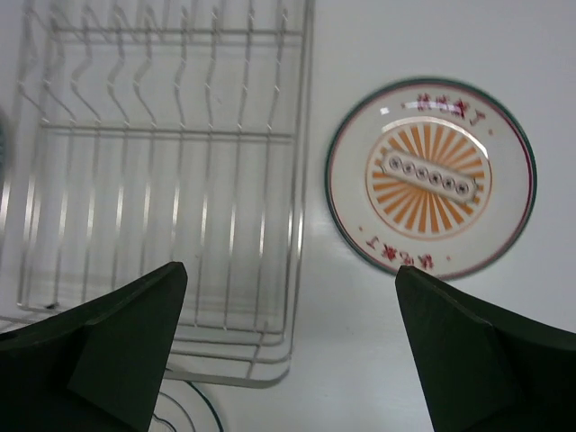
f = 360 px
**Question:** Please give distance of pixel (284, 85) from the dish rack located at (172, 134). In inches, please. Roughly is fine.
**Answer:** Between pixel (284, 85) and the dish rack located at (172, 134), the distance is 5 in.

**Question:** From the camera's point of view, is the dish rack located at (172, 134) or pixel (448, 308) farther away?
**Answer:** Measured from the camera, the farther of pixel (448, 308) and the dish rack located at (172, 134) is the dish rack located at (172, 134).

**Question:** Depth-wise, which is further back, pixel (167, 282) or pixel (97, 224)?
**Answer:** Of pixel (167, 282) and pixel (97, 224), the more distant from the viewpoint is pixel (97, 224).

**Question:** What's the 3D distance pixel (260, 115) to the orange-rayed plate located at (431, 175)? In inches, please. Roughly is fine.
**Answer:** The distance separating pixel (260, 115) and the orange-rayed plate located at (431, 175) is roughly 7 in.

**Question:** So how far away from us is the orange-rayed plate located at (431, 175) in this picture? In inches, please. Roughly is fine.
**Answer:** The z-distance from the camera to the orange-rayed plate located at (431, 175) is 14 in.

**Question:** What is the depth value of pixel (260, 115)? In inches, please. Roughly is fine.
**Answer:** Pixel (260, 115) appears at a camera distance of 15 in.

